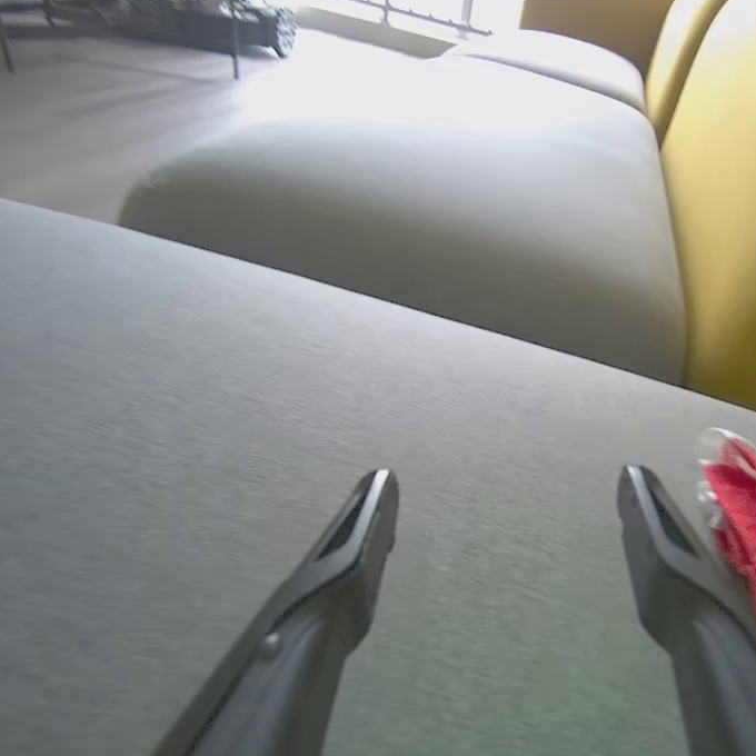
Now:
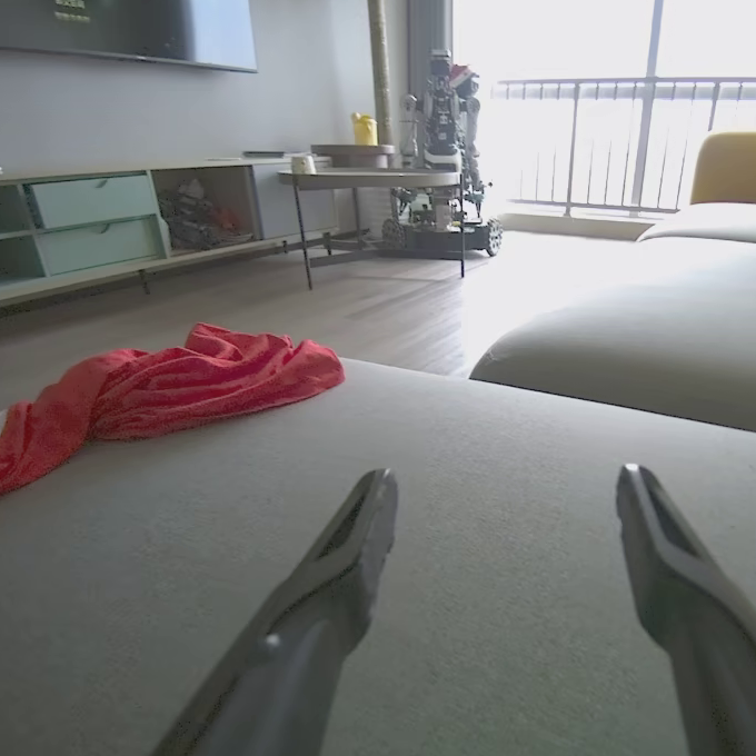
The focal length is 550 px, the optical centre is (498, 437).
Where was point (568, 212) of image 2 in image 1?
[386, 18]
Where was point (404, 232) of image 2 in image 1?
[160, 8]
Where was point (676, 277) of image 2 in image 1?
[453, 105]
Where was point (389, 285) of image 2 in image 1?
[131, 77]
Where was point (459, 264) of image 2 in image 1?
[232, 60]
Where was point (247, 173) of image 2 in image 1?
out of view
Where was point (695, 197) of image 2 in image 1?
[523, 21]
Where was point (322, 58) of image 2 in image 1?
out of view
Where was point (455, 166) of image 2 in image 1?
out of view
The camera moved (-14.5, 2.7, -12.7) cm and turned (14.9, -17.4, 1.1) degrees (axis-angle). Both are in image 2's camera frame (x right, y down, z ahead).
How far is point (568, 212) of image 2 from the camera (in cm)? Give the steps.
In image 1: (386, 18)
Lens distortion: too large to triangulate
Depth ≈ 403.7 cm
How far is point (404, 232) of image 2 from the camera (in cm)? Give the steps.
In image 1: (160, 8)
Lens distortion: too large to triangulate
Depth ≈ 311.9 cm
